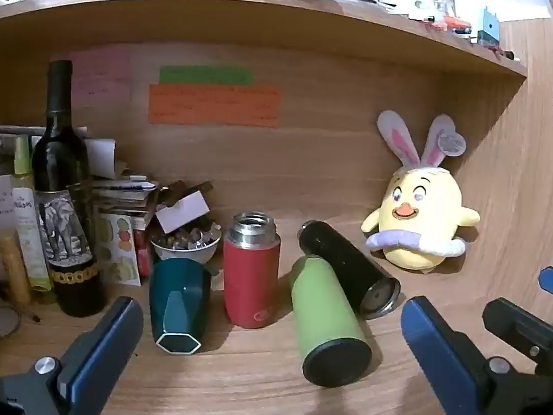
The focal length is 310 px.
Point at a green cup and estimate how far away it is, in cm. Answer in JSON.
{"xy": [332, 346], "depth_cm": 24.8}
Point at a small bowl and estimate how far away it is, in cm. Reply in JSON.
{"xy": [203, 252], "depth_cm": 43.0}
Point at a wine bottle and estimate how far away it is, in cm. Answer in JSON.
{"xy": [63, 186], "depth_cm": 27.0}
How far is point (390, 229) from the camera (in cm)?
47.1
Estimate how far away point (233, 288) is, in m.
0.332
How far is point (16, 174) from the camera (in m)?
0.274
